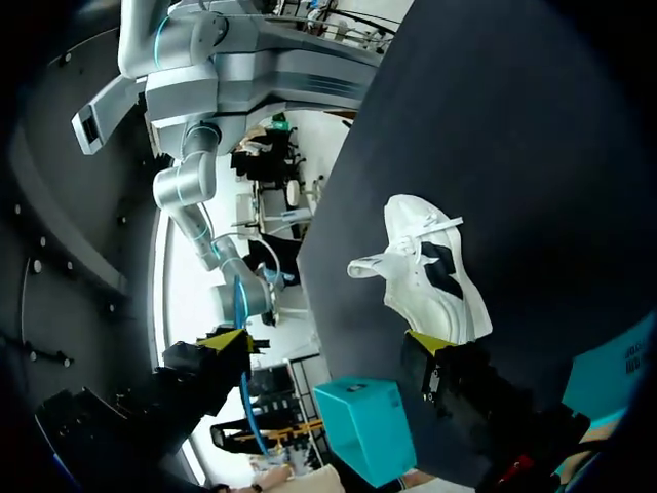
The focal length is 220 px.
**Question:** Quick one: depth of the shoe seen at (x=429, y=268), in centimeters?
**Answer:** 26.9 centimeters

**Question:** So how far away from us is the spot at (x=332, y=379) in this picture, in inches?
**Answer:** 35.9 inches

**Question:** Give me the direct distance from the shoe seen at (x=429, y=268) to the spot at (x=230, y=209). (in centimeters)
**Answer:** 409.2 centimeters

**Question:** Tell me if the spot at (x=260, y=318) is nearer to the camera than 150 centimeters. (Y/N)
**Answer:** N

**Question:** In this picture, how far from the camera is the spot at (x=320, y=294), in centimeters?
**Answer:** 92.4 centimeters

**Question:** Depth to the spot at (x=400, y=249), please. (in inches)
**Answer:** 12.1 inches

